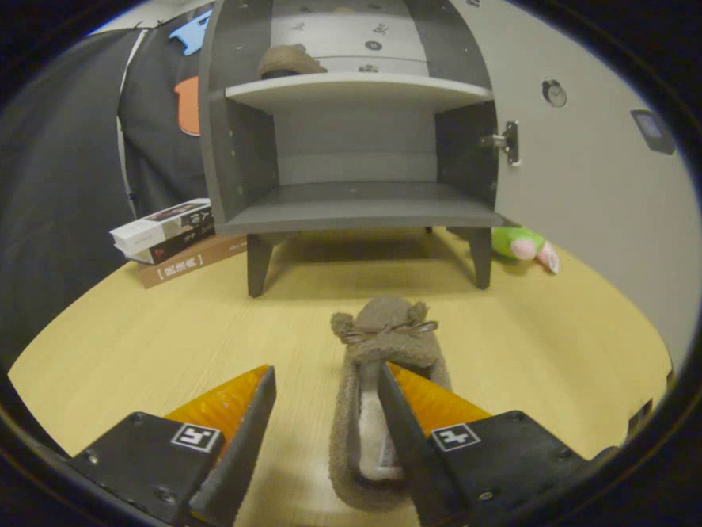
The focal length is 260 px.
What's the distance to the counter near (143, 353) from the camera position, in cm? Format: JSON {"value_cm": 21.9}
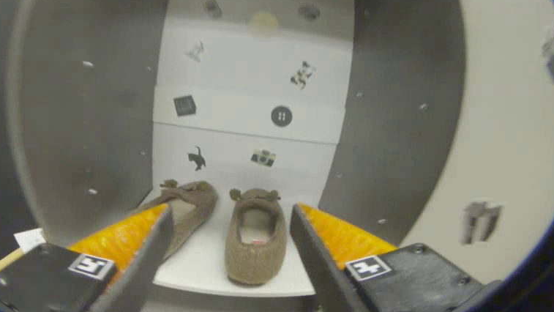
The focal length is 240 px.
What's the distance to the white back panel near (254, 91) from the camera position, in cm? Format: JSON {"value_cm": 37.2}
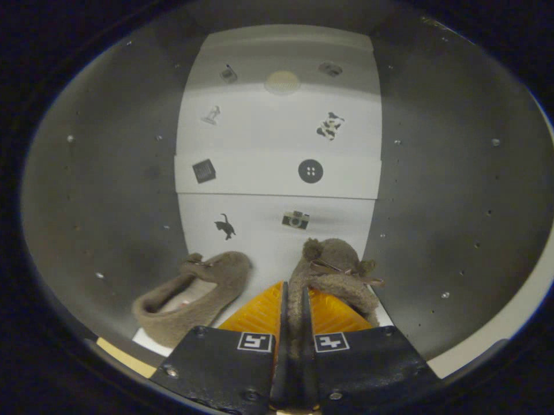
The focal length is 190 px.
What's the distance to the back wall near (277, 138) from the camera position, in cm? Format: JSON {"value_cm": 25.3}
